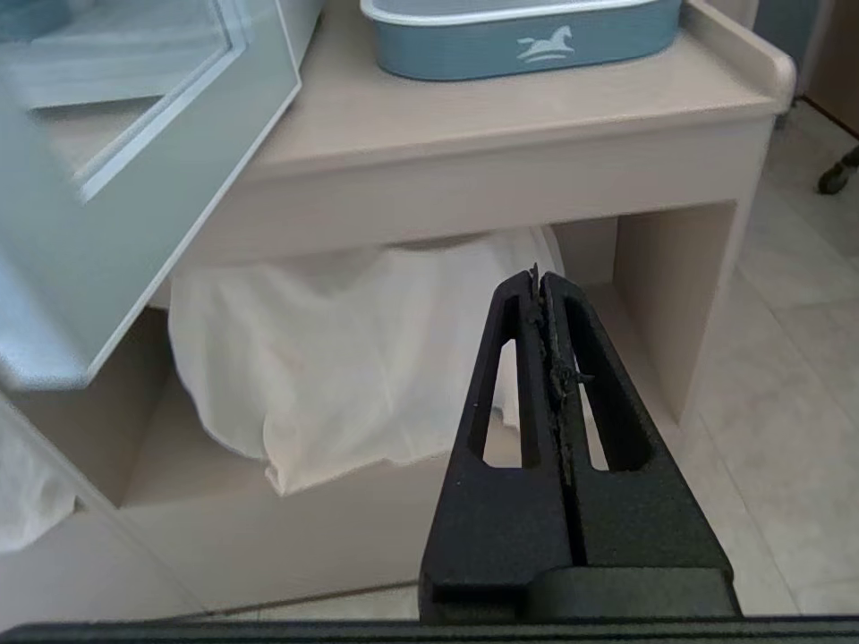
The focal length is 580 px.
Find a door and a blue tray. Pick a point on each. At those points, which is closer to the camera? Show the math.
Door: pixel (93, 169), depth ≈ 28.7 cm
Blue tray: pixel (523, 37), depth ≈ 56.3 cm
Compare the depths: 28.7 < 56.3
Closer: door
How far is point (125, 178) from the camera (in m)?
0.306
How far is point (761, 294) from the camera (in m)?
1.583
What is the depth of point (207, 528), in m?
0.859
